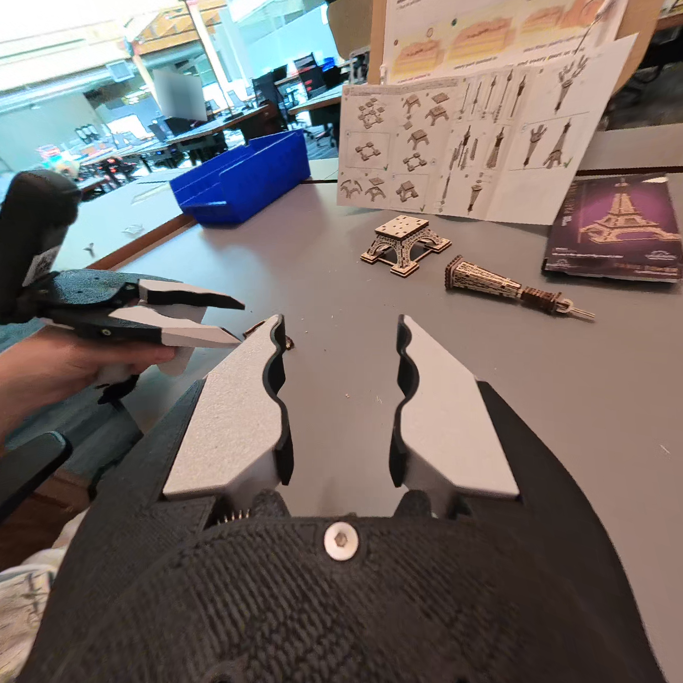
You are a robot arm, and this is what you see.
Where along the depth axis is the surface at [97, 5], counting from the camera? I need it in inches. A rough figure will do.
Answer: Its depth is about 167 inches.
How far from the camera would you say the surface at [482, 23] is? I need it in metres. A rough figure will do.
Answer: 0.35 metres or so.
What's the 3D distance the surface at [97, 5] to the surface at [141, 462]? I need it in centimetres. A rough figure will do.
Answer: Best guess: 745 centimetres.
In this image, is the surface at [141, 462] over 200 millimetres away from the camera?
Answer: No
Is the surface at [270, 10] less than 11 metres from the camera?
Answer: Yes
